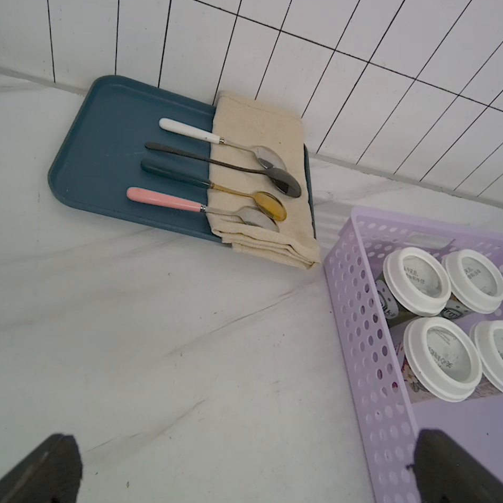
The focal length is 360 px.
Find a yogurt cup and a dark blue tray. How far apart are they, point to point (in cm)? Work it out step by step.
Yogurt cup: pixel (478, 285), depth ≈ 39.8 cm
Dark blue tray: pixel (97, 165), depth ≈ 41.0 cm
Offset across the image ≈ 44.9 cm
Depth offset = 41.0 - 39.8 = 1.2 cm
Distance = √(offset across the image² + depth offset²) = √(44.9² + 1.2²) = 44.9 cm
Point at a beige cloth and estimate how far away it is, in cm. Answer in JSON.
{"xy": [252, 124], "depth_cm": 50.5}
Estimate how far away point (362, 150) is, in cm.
58.1
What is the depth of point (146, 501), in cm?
26.1
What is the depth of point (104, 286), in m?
0.34
